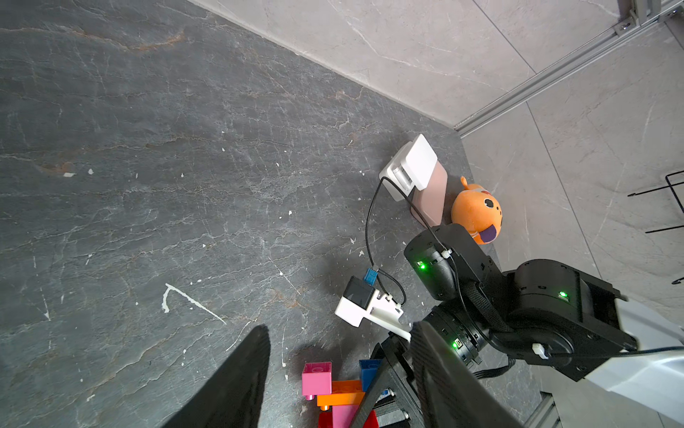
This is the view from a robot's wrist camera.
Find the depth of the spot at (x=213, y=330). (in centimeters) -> 24.2 cm.
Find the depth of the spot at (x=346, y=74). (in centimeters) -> 53.3 cm.
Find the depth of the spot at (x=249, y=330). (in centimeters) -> 26.1 cm.
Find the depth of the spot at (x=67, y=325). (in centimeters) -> 18.9 cm.
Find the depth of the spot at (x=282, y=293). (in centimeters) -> 29.4 cm.
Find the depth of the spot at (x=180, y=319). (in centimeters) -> 22.9 cm.
